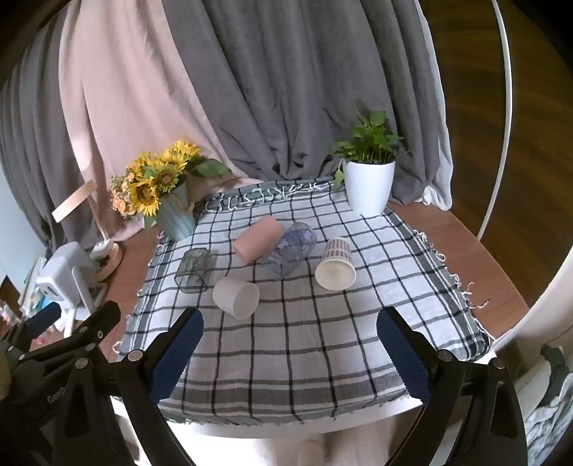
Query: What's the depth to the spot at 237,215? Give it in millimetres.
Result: Somewhere near 661mm.
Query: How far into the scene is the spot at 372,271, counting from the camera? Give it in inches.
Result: 16.7in or so.
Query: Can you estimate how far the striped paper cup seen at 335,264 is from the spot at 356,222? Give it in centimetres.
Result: Straight line: 22.2cm.
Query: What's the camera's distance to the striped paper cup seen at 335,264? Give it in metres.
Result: I'd estimate 0.373m.
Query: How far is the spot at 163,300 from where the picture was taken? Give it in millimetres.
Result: About 432mm from the camera.
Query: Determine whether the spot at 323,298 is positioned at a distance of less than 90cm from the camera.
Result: yep
